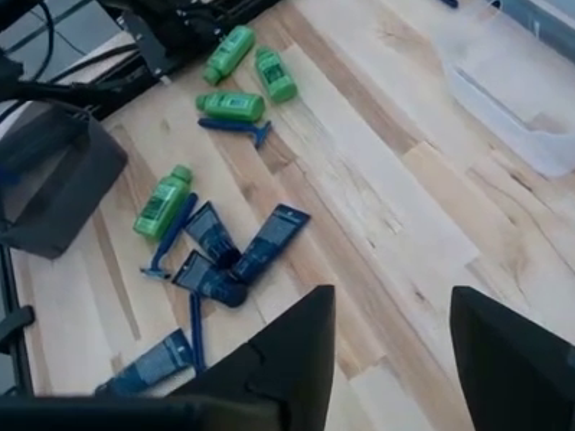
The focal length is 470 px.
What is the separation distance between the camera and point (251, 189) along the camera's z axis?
1.941ft

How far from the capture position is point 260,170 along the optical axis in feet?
1.970

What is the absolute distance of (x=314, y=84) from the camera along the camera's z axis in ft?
2.088

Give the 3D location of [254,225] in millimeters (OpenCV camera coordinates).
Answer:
(-37, 12, 563)

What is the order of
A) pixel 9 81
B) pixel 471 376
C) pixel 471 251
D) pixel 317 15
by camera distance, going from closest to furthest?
pixel 471 376 → pixel 471 251 → pixel 9 81 → pixel 317 15

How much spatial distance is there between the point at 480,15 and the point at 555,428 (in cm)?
63.6

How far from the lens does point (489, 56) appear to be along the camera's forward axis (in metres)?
0.545

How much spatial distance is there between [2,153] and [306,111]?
1.464 feet

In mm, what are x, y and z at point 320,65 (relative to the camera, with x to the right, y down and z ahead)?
(48, -207, 649)

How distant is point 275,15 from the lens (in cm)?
74.0

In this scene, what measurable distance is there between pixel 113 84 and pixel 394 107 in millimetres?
440

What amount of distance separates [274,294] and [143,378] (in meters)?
0.158

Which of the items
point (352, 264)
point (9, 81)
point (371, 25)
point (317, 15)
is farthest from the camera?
point (317, 15)

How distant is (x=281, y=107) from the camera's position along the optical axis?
63.9 centimetres

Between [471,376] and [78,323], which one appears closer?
[471,376]

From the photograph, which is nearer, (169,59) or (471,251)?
(471,251)

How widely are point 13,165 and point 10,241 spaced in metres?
0.179

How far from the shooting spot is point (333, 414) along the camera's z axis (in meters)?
0.427

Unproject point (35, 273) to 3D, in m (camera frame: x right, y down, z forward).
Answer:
(-0.329, 0.077, 0.663)

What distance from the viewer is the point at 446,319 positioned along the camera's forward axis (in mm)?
427

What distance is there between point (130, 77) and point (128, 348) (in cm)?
42.5

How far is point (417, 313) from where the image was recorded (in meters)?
0.439

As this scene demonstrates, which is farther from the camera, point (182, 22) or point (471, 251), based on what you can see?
point (182, 22)
